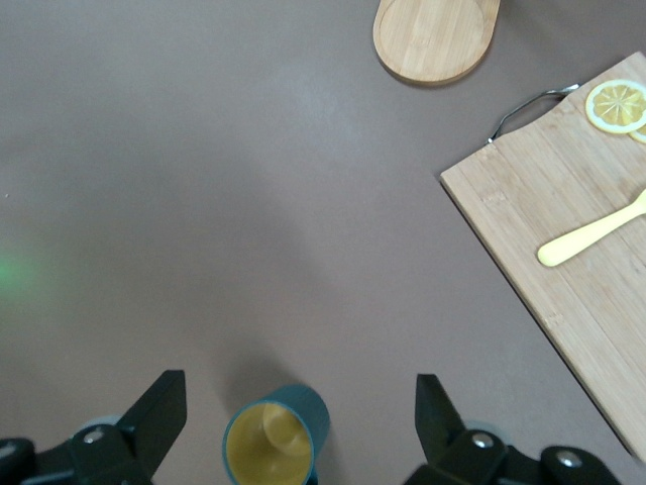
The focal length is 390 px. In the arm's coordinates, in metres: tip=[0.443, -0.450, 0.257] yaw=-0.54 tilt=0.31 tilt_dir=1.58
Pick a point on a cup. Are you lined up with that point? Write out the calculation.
Cup: at (278, 441)
Going straight down, the gripper lands at: (359, 346)
Offset right in the picture ≈ -0.091 m
Offset up in the picture ≈ -0.100 m
Picture right, in the arm's axes = (cos(yaw), sin(yaw)) = (cos(-0.54), sin(-0.54)) = (0.858, -0.514)
Picture up, in the arm's axes = (-sin(yaw), cos(yaw)) = (0.514, 0.858)
Move = offset right * picture right + offset up * picture up = -0.091 * (0.858, -0.514) + (-0.100) * (0.514, 0.858) = (-0.129, -0.039) m
New position = tip + move = (0.443, -0.450) + (-0.129, -0.039) = (0.314, -0.489) m
Length of the move = sqrt((-0.129)^2 + (-0.039)^2) = 0.135 m
Lined up (within 0.02 m)? 0.135 >= 0.02, so no
